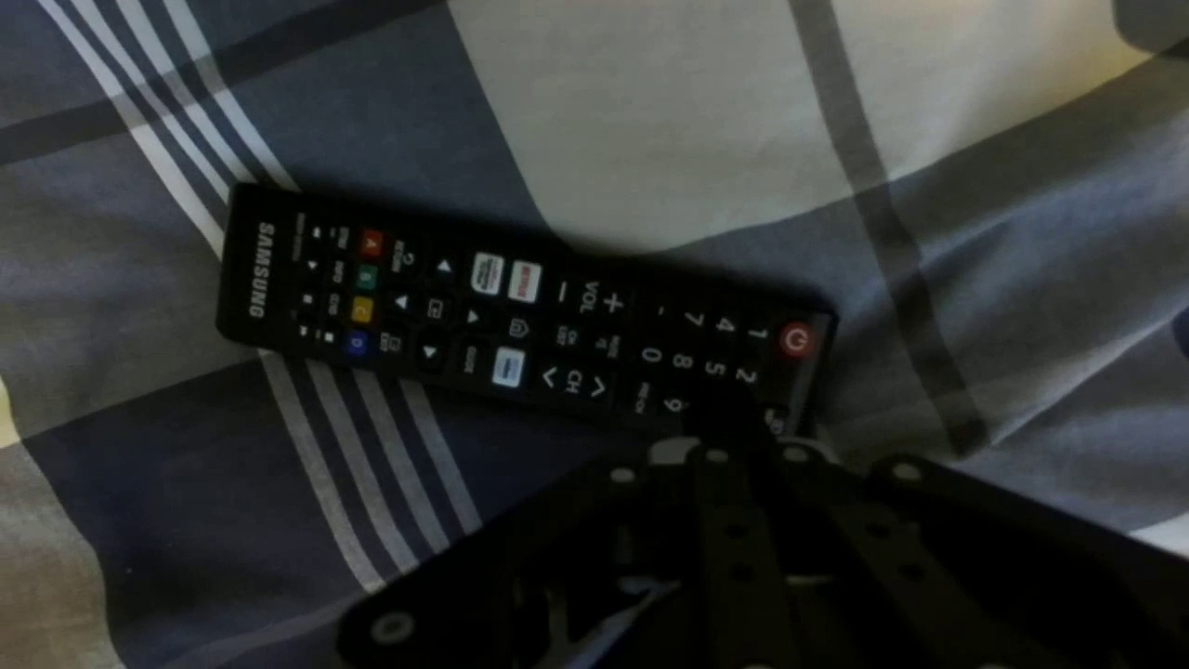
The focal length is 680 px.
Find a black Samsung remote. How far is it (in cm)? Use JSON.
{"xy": [402, 294], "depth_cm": 18.0}
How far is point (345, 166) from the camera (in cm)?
17.9
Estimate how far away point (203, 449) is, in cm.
18.8
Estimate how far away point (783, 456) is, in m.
0.13
